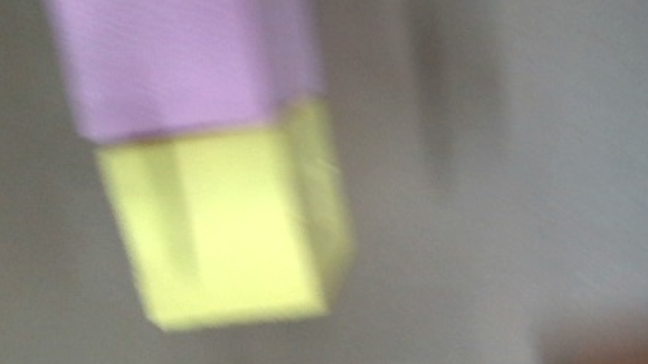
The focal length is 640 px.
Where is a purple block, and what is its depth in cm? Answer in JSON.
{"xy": [184, 25], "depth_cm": 18.3}
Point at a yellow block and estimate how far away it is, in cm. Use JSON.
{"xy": [232, 219], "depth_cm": 20.1}
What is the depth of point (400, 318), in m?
0.273
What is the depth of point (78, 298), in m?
0.288
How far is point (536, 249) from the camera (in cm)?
25.8
